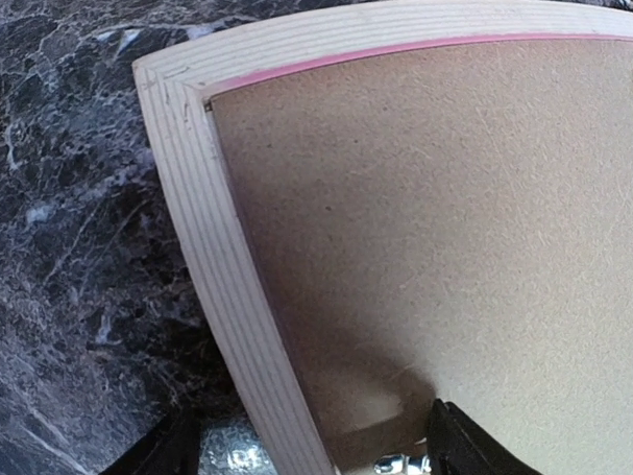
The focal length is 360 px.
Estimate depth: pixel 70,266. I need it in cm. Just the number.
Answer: 8.7
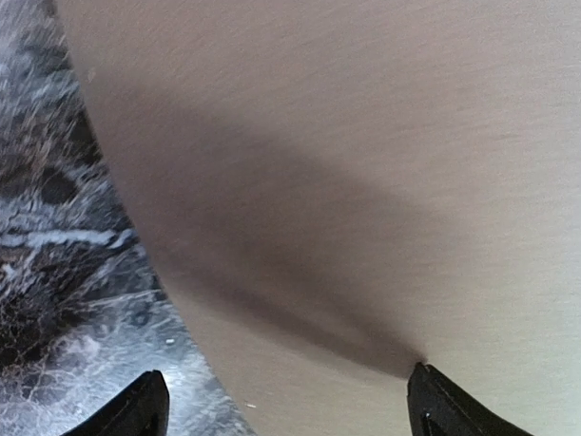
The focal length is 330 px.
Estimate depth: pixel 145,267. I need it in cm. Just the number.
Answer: 13.6
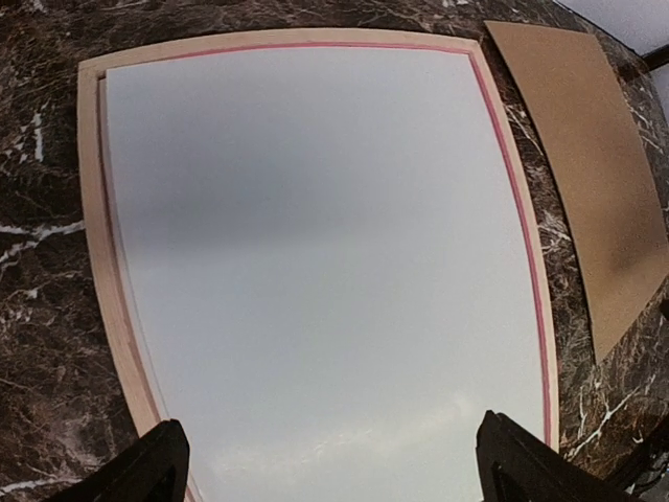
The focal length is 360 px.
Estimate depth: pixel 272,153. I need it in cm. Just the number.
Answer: 23.2
